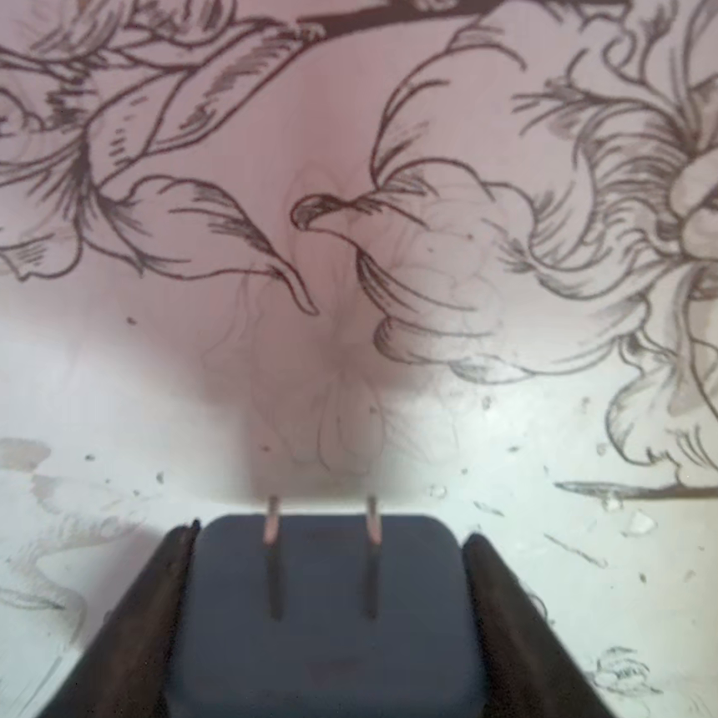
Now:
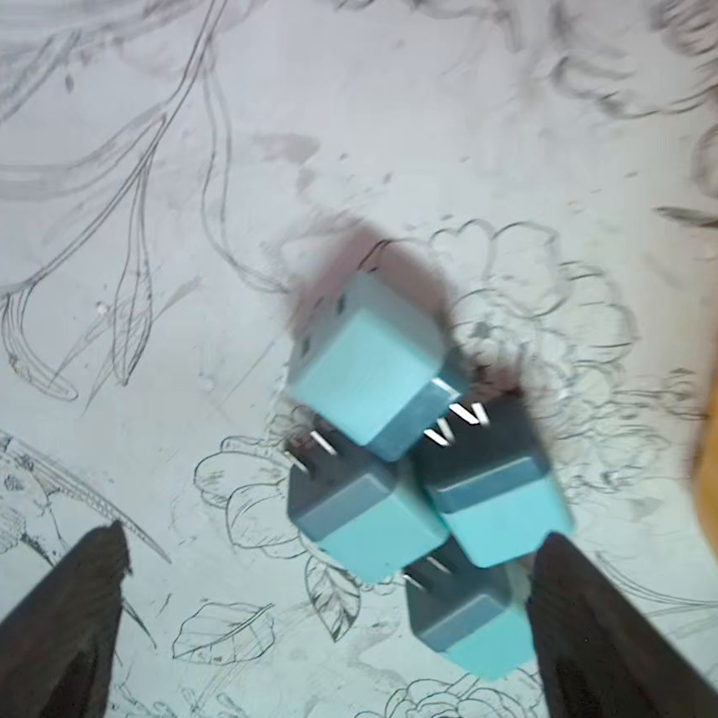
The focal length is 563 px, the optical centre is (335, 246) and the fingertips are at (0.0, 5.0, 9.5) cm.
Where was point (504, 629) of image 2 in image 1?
out of view
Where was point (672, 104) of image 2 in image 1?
[560, 363]
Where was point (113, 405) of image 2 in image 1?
out of view
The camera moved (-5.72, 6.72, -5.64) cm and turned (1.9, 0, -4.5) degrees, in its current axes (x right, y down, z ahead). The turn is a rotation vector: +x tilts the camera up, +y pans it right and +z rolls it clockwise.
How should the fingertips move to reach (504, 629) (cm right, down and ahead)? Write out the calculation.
Match in image 1: out of view, so can't triangulate
Depth ≈ 21.4 cm
Right of the camera ≈ 6.5 cm
Down from the camera ≈ 13.7 cm
From the fingertips = (right, down, depth) − fingertips = (6.5, 13.7, 21.4) − (0.0, 5.0, 9.5) = (6.5, 8.7, 11.9) cm
Between the fingers? no
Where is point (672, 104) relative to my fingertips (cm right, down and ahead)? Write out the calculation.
Match in image 1: (560, 363)
Lens distortion: small
Without the rotation = (560, 363) rotated by (-1.9, 0, 4.5) degrees = (551, 400)
Shift in y = 400 − 104 = 296 px
Pixels from centre = 400 − 246 = 154 px
Depth = (focal length × move down − pixels from centre × move ahead) ÷ shift = (563 × 6.72 − 154 × (-5.64)) ÷ 296 = (3783.36 − (-868.56)) ÷ 296 = 4651.92 ÷ 296 = 15.7 cm
Right of the camera ≈ 9.5 cm
Down from the camera ≈ -3.7 cm
From the fingertips = (right, down, depth) − fingertips = (9.5, -3.7, 15.7) − (0.0, 5.0, 9.5) = (9.5, -8.7, 6.2) cm
Between the fingers? no
